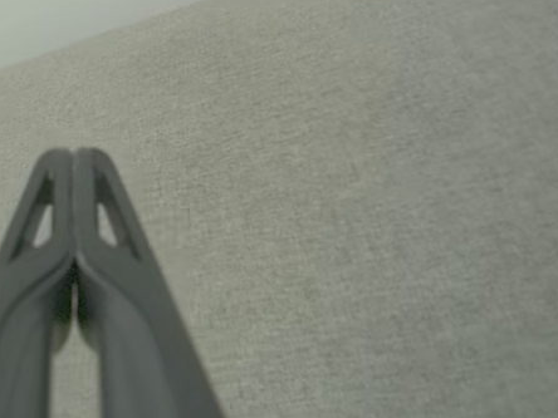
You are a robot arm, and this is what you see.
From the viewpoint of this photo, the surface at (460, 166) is 282 mm away.
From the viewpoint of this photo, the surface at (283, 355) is 240 mm away.
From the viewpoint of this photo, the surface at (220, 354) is 243 mm away.
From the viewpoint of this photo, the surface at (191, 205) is 296 mm away.
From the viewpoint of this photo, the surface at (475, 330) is 237 mm away.
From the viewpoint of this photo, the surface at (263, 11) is 422 mm away.
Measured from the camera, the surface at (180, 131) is 337 mm away.
